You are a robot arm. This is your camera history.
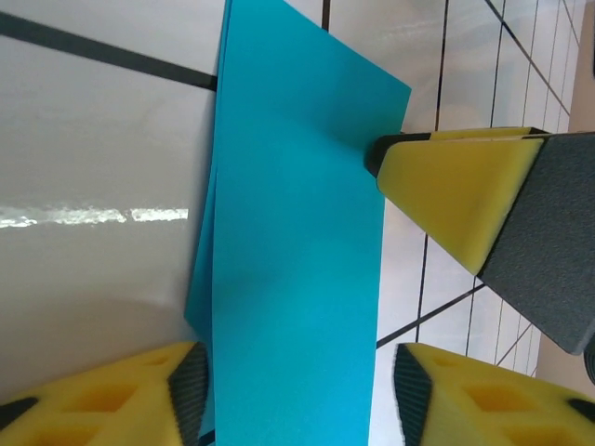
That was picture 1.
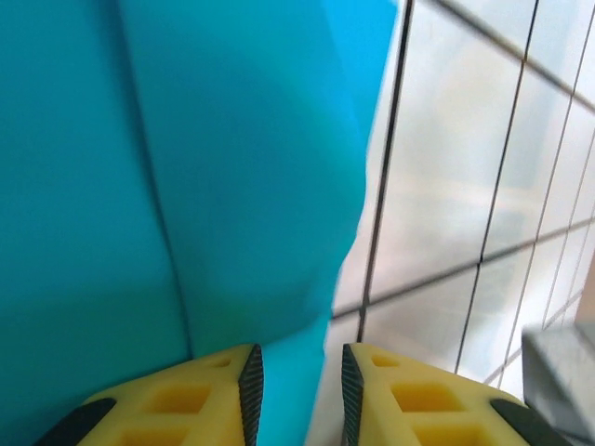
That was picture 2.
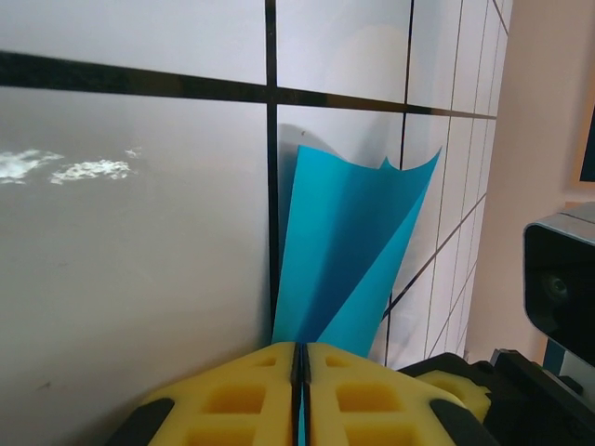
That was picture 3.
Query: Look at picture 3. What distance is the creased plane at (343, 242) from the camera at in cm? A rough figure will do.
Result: Roughly 11 centimeters.
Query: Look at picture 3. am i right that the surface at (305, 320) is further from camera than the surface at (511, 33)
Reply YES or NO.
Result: NO.
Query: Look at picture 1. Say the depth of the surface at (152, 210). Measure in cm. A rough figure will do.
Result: Roughly 9 centimeters.
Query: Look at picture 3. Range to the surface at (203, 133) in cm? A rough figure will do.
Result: Roughly 7 centimeters.
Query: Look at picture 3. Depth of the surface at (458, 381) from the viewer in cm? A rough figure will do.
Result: Roughly 13 centimeters.
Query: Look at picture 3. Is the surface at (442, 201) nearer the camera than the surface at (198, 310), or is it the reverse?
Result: The surface at (198, 310).
